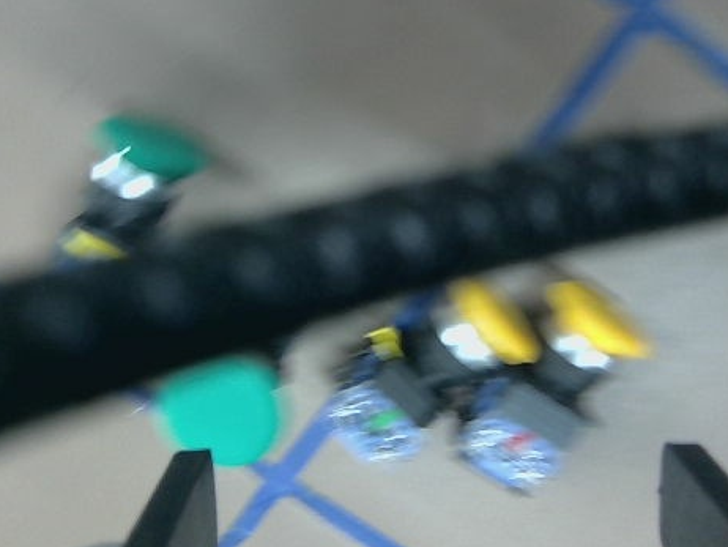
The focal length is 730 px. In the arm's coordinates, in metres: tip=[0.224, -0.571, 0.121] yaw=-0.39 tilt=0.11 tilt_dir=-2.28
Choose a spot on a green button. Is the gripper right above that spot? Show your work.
Green button: at (155, 147)
Where the gripper would land: (419, 277)
Gap right in the image ≈ -0.087 m
Gap up in the image ≈ 0.059 m
Image right, in the arm's axes = (cos(yaw), sin(yaw)) = (cos(-0.39), sin(-0.39)) = (0.925, -0.380)
Image up, in the arm's axes = (-sin(yaw), cos(yaw)) = (0.380, 0.925)
Move = gap right * image right + gap up * image up = -0.087 * (0.925, -0.380) + 0.059 * (0.380, 0.925) = (-0.058, 0.088) m
Target = tip + move = (0.224, -0.571) + (-0.058, 0.088) = (0.166, -0.483) m
Length of the move = sqrt((-0.058)^2 + 0.088^2) = 0.105 m
Lined up (within 0.02 m)? 0.105 >= 0.02, so no
